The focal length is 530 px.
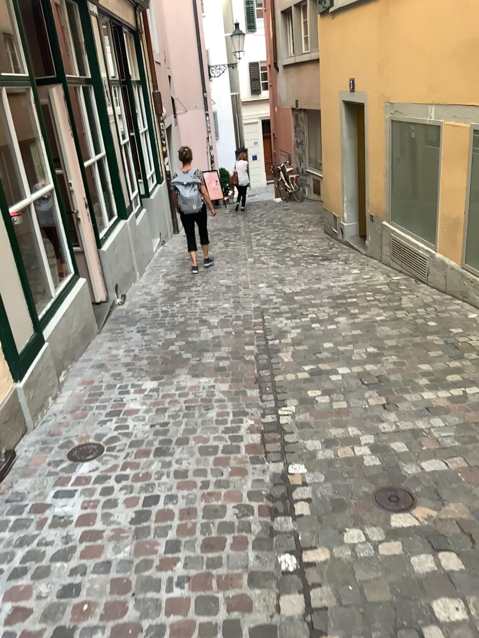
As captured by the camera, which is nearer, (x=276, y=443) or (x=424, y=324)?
(x=276, y=443)

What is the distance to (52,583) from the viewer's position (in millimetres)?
1951

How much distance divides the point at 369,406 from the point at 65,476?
1.72 metres

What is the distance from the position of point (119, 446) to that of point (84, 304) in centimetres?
199

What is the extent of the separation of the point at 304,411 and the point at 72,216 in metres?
2.69

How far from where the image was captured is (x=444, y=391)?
10.5 feet

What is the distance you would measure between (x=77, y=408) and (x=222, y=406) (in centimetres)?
90

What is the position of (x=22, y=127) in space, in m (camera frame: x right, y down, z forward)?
(-1.49, -1.28, 3.67)

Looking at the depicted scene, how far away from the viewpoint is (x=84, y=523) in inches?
88.8

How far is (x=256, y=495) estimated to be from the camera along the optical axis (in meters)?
2.40

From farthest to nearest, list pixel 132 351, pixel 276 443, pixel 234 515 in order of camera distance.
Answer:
pixel 132 351
pixel 276 443
pixel 234 515

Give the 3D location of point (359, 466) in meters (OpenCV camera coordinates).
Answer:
(0.58, 0.74, 2.56)

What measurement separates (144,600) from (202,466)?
2.76 feet

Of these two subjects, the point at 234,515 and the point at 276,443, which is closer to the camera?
the point at 234,515

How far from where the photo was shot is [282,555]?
6.66 feet

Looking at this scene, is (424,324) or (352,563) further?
(424,324)

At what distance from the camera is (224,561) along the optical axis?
2020 millimetres

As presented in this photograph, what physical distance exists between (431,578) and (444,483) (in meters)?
0.57

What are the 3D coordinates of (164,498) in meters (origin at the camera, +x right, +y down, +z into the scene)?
(-0.33, 0.84, 2.40)

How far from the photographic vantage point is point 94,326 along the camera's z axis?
486 cm

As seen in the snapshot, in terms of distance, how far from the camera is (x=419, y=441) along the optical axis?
270 cm

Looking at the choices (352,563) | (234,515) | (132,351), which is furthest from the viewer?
(132,351)

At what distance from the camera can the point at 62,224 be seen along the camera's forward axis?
4.36m
